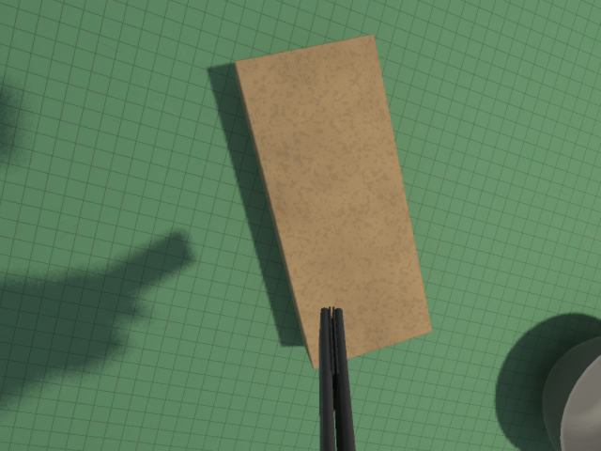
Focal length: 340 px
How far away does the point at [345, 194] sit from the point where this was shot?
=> 0.236m
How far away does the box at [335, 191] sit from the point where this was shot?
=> 0.235m
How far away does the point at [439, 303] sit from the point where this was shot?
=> 0.301m
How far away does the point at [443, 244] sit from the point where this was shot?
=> 0.296m
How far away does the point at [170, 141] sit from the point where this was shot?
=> 0.251m
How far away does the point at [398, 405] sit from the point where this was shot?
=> 0.306m
